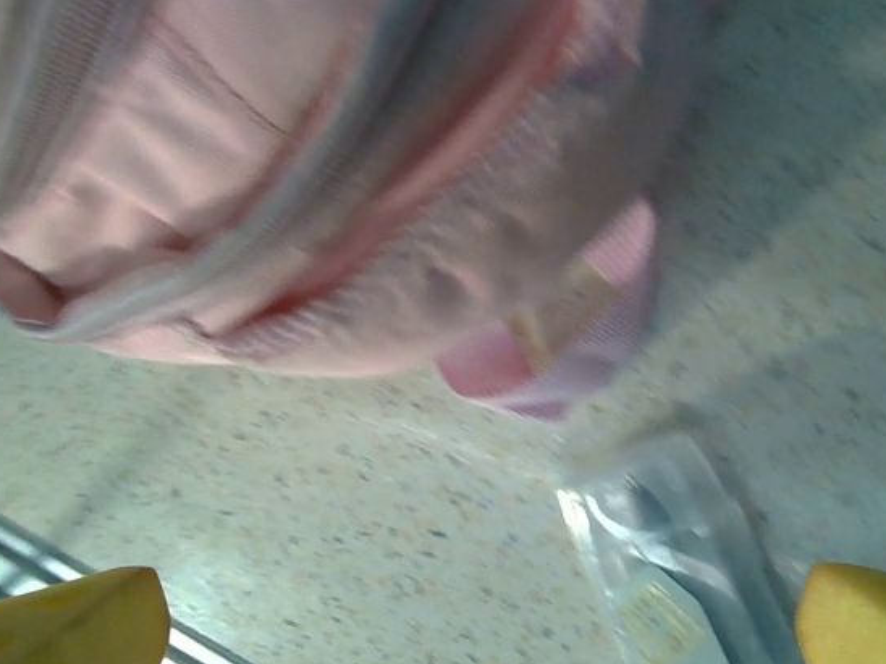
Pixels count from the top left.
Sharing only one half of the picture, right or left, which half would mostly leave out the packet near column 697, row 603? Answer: left
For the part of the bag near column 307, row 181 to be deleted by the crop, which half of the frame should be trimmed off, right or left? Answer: left
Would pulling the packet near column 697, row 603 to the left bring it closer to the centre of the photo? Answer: yes
